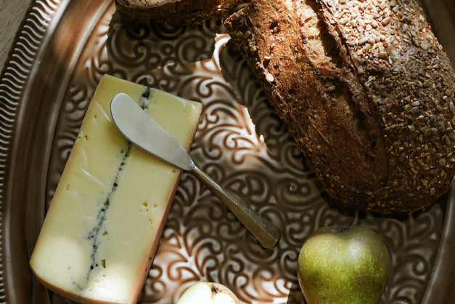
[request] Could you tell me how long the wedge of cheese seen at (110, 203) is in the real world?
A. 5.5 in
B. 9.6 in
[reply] A.
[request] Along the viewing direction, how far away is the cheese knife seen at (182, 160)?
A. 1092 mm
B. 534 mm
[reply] B.
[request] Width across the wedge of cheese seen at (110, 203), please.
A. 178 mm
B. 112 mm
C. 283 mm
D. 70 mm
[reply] D.
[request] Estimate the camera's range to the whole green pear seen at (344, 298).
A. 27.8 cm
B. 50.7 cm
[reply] B.
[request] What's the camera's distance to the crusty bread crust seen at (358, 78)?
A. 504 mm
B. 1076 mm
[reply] A.
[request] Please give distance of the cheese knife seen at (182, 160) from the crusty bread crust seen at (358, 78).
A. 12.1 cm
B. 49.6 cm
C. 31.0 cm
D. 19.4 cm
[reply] A.
